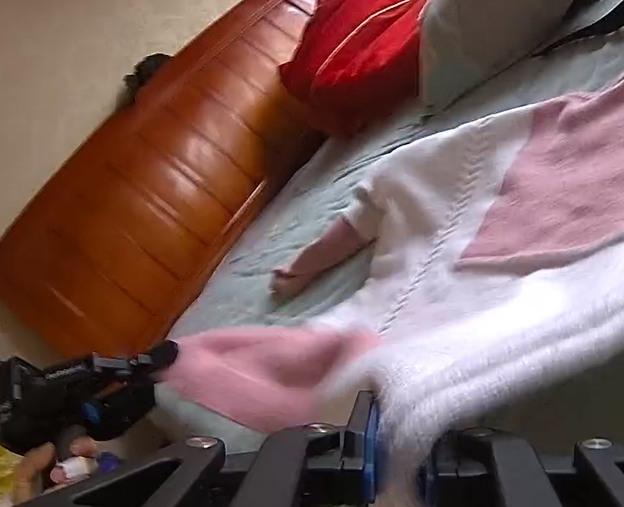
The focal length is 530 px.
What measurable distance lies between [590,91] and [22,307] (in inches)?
55.93

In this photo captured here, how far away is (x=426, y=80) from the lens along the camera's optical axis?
2.989ft

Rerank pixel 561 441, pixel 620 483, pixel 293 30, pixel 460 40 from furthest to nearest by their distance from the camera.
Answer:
pixel 293 30 → pixel 460 40 → pixel 561 441 → pixel 620 483

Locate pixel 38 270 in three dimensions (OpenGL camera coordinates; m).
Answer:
(-0.768, -0.037, -1.373)

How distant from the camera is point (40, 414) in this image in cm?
42.0

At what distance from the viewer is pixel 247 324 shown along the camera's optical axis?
833 mm

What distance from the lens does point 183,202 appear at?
1547mm

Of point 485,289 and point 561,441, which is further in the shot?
point 485,289

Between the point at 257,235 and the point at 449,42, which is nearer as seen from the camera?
the point at 449,42

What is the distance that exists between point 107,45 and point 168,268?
2.555ft

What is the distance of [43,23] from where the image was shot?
1518 millimetres

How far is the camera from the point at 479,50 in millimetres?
787

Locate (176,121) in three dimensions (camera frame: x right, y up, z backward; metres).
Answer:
(-0.422, 0.402, -1.593)

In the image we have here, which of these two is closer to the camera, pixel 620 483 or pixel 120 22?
pixel 620 483

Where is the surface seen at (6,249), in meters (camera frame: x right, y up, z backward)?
(-0.873, 0.022, -1.362)

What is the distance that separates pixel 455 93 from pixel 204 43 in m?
1.117

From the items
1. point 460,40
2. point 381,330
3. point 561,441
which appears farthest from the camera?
point 460,40

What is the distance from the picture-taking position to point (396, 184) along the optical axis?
55.9 cm

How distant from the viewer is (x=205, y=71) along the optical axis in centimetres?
166.6

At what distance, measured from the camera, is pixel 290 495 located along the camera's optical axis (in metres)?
0.074

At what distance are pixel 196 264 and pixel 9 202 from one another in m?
0.610

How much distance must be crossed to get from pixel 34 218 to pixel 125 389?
45.63 inches

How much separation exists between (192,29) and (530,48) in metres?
1.326
